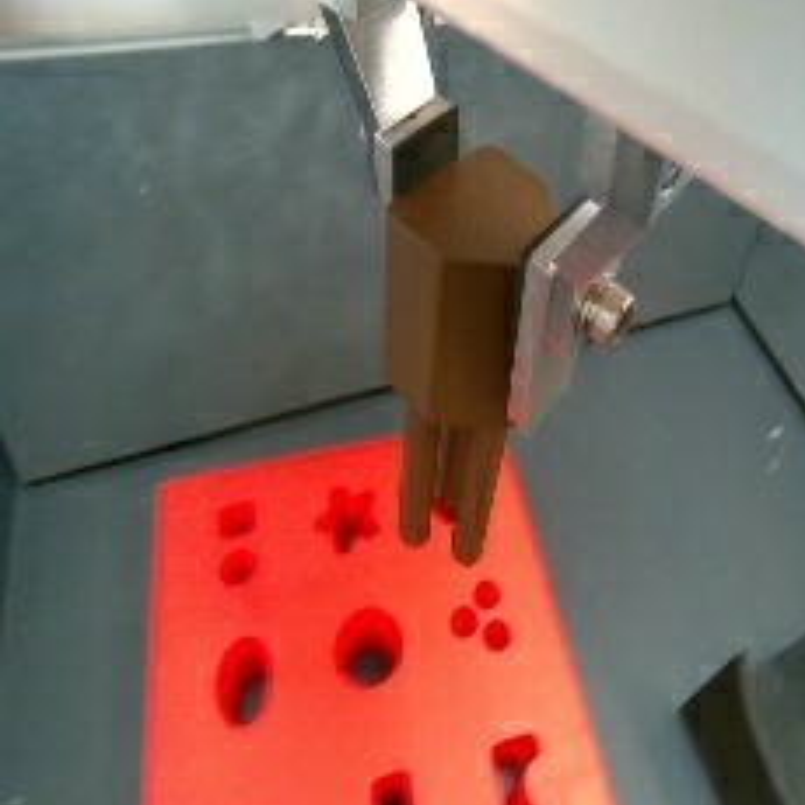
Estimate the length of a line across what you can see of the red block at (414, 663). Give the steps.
Real size ≈ 23.5 cm
Opposite edges: (148, 663), (572, 663)
Apparent size = 572 - 148 = 424 px
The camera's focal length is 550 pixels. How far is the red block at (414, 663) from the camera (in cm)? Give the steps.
Depth = focal length * real size / apparent size = 550 * 23.5 / 424 = 30.5 cm
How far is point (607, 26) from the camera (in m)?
0.071
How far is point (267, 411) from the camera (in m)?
0.429
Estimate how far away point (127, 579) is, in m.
0.366
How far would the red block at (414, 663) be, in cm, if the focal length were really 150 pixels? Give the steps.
Depth = focal length * real size / apparent size = 150 * 23.5 / 424 = 8.3 cm
